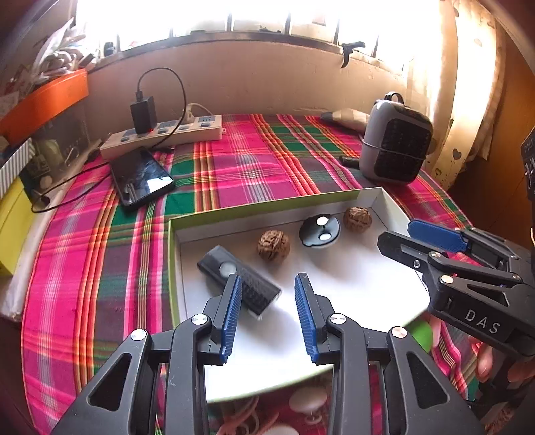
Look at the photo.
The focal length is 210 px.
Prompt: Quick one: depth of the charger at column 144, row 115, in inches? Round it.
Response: approximately 11 inches

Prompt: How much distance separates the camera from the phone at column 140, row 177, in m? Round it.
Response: approximately 0.25 metres

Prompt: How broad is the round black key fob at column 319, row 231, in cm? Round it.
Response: approximately 4 centimetres

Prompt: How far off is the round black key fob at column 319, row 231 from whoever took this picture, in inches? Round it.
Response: approximately 8 inches

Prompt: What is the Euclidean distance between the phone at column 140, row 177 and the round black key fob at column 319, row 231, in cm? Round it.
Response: approximately 25 centimetres

